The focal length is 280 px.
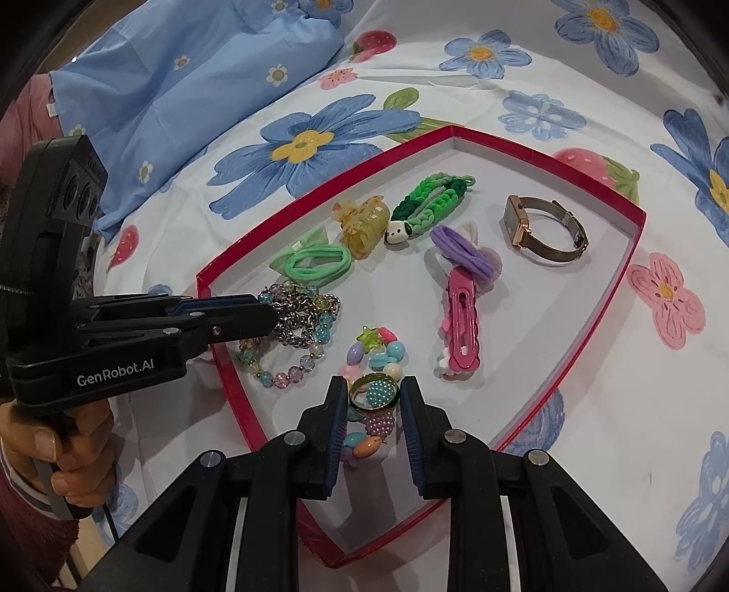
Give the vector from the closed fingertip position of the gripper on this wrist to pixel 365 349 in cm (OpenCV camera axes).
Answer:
(-0.4, -1.7, 1.6)

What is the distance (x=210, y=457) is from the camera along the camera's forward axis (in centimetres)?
6.3

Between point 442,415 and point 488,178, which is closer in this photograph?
point 442,415

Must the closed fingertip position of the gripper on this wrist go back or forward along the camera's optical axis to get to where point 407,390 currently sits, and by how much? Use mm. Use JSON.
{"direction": "back", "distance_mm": 22}

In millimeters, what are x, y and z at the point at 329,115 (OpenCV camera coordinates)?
(-58, -278, 323)

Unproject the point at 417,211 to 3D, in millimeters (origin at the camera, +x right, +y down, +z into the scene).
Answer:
(33, -72, 190)

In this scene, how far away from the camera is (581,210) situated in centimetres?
16.6

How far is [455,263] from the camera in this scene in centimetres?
16.1

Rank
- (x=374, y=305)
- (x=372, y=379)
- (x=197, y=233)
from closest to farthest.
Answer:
1. (x=372, y=379)
2. (x=374, y=305)
3. (x=197, y=233)

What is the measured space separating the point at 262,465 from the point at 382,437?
64 millimetres

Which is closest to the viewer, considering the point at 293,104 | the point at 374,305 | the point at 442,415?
the point at 442,415

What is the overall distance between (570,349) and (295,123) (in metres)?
0.433

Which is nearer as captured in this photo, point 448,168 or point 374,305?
point 374,305

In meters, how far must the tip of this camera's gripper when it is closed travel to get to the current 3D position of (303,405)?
0.038

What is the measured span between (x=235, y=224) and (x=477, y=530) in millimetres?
275

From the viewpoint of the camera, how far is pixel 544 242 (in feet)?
0.524

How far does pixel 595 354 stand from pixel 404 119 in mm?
309

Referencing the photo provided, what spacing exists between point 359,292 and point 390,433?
3.44 inches

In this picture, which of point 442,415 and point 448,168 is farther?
point 448,168

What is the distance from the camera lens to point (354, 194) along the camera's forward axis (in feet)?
0.728

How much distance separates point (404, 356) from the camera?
14.1 cm

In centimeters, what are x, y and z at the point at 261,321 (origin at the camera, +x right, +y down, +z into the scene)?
(-6.0, 0.5, 14.6)

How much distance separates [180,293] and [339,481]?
17.5cm

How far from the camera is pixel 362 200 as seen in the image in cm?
22.0

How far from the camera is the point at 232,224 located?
0.774 ft

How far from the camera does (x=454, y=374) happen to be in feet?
0.425

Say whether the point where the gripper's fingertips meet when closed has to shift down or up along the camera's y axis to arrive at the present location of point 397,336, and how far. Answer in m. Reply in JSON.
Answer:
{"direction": "up", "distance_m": 0.024}
